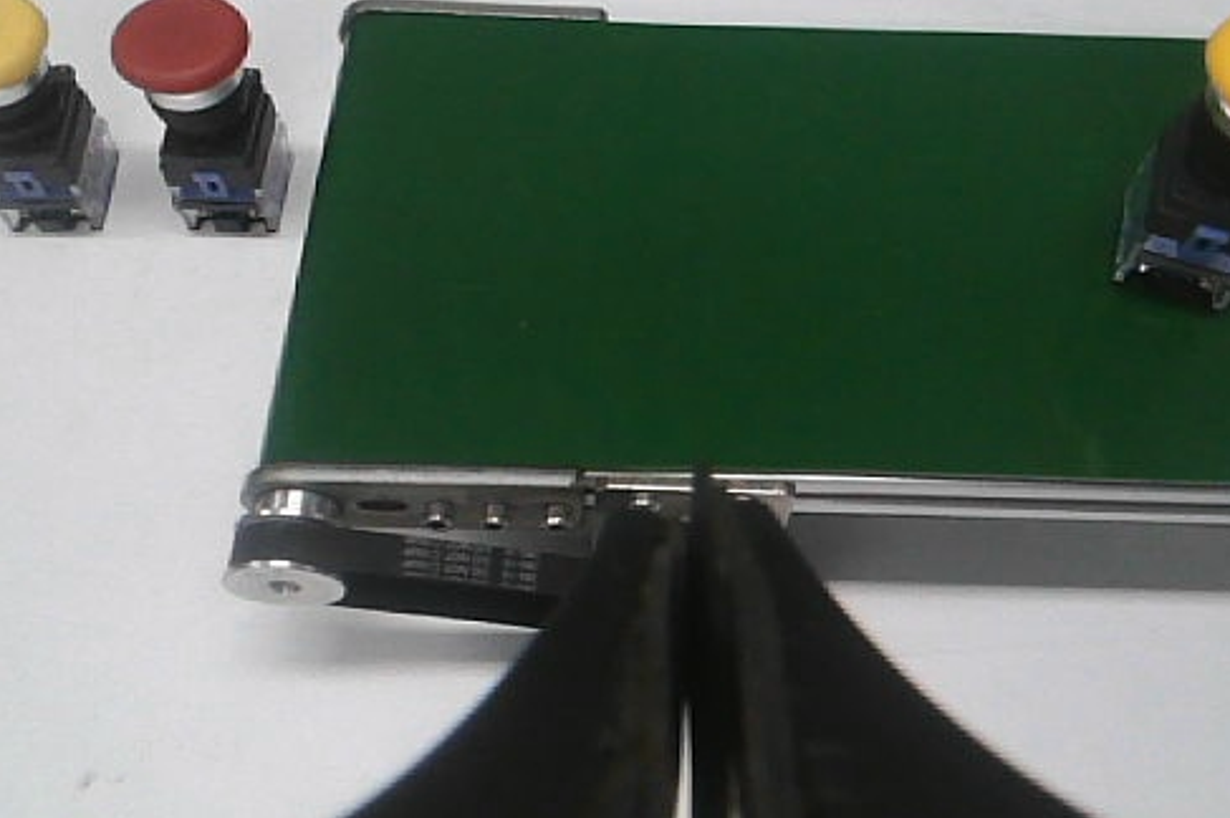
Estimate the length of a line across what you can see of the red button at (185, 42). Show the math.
True size: about 3.7 cm
Edges: (112, 42), (248, 42)
Apparent size = 248 - 112 = 136 px
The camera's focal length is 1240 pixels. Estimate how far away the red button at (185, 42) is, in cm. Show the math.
Distance from the camera = focal length * true size / apparent size = 1240 * 3.7 / 136 = 33.7 cm
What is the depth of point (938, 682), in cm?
34.8
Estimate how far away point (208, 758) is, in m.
0.327
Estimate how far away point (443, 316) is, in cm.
32.2
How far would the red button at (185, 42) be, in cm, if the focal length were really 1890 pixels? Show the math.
Distance from the camera = focal length * true size / apparent size = 1890 * 3.7 / 136 = 51.4 cm
